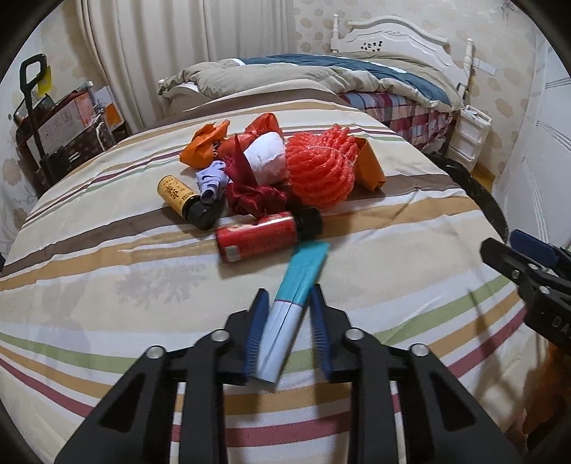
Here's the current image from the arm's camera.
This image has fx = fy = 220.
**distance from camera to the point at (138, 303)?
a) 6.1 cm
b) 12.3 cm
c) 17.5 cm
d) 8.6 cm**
b)

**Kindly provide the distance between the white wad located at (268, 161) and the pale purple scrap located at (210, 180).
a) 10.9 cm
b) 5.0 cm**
b)

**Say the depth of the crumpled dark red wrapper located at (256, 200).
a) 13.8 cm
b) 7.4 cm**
a)

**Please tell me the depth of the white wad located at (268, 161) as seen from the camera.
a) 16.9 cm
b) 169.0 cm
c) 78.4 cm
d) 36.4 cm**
a)

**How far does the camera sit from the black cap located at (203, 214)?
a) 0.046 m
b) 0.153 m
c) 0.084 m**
b)

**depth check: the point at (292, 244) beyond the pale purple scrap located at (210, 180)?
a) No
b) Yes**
a)

